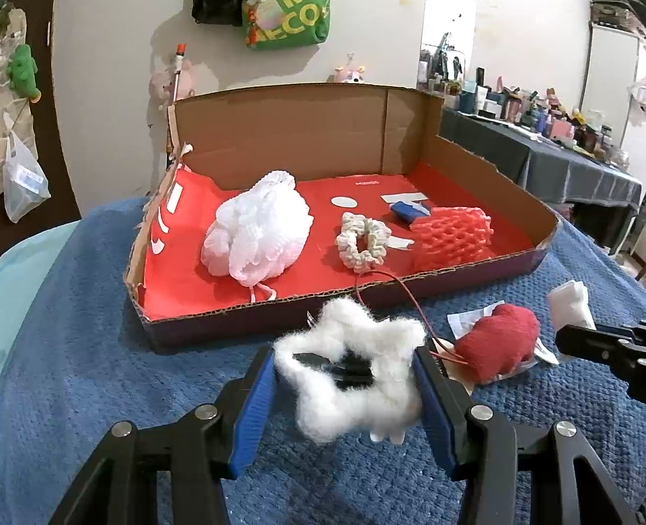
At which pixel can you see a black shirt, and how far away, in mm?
No black shirt in this image.
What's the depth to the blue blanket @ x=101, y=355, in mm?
172 mm.
